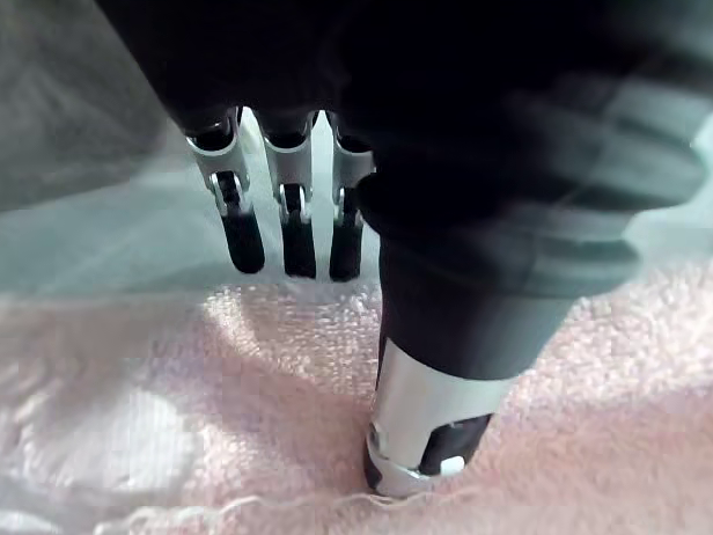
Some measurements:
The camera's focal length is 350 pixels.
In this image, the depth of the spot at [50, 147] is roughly 167 mm.
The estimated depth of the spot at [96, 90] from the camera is 166 mm.
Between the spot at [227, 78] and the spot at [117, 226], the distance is 120 mm.
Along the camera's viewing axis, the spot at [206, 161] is 121 mm out.
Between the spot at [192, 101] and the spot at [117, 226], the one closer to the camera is the spot at [192, 101].
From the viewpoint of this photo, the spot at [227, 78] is 76 mm away.
